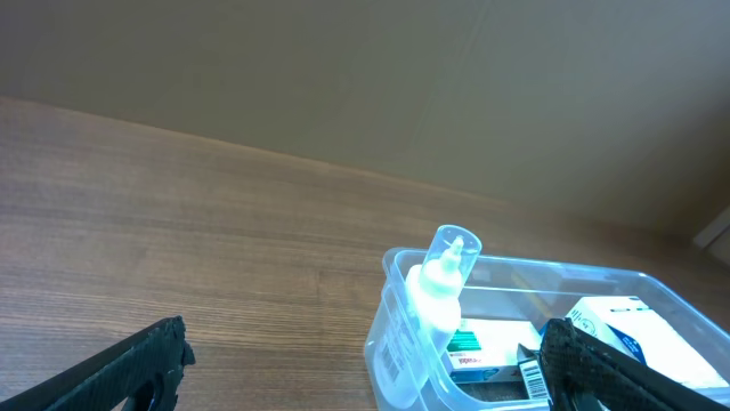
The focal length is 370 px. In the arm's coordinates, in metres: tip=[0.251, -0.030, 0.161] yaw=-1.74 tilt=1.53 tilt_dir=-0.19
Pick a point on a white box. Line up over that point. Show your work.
White box: at (480, 357)
Spot straight below the gripper: below the picture
Error right in the picture ≈ 0.146 m
Error up in the picture ≈ 0.140 m
Picture right, in the arm's axes = (cos(yaw), sin(yaw)) = (cos(-1.74), sin(-1.74)) = (-0.168, -0.986)
Picture up, in the arm's axes = (-sin(yaw), cos(yaw)) = (0.986, -0.168)
Move = error right × picture right + error up × picture up = 0.146 × (-0.168, -0.986) + 0.140 × (0.986, -0.168) = (0.114, -0.167) m
Target = tip + move = (0.251, -0.030) + (0.114, -0.167) = (0.365, -0.197) m
Length of the move = √(0.114² + (-0.167)²) = 0.202 m
Lined up to begin with (within 0.02 m)? 0.202 ≥ 0.02, so no
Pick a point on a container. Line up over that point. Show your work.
Container: at (518, 289)
Spot straight below the gripper: below the picture
Error right in the picture ≈ 0.182 m
Error up in the picture ≈ 0.195 m
Picture right, in the arm's axes = (cos(yaw), sin(yaw)) = (cos(-1.74), sin(-1.74)) = (-0.168, -0.986)
Picture up, in the arm's axes = (-sin(yaw), cos(yaw)) = (0.986, -0.168)
Move = error right × picture right + error up × picture up = 0.182 × (-0.168, -0.986) + 0.195 × (0.986, -0.168) = (0.162, -0.212) m
Target = tip + move = (0.251, -0.030) + (0.162, -0.212) = (0.413, -0.242) m
Length of the move = √(0.162² + (-0.212)²) = 0.267 m
Lined up to begin with (within 0.02 m)? 0.267 ≥ 0.02, so no
